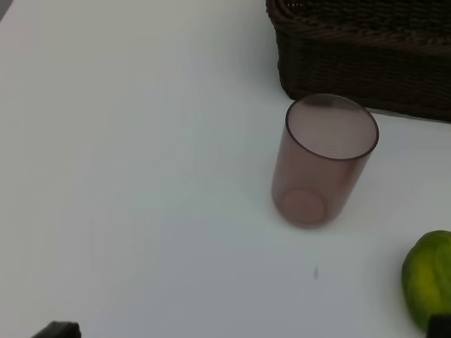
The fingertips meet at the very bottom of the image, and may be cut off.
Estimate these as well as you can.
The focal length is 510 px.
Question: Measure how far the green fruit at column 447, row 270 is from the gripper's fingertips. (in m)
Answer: About 0.277 m.

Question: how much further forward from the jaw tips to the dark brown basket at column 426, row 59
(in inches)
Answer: About 14.6 in, forward only.

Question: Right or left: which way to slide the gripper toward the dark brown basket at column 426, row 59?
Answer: Should be right.

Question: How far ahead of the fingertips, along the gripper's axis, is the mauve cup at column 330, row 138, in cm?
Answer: Estimated 29.2 cm.

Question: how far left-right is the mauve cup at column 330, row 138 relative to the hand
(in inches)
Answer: It's 2.7 in right.

